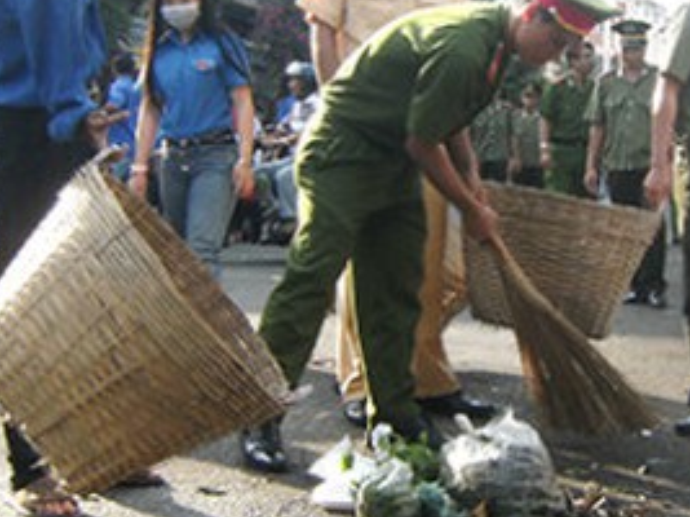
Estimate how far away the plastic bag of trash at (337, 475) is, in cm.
372.5
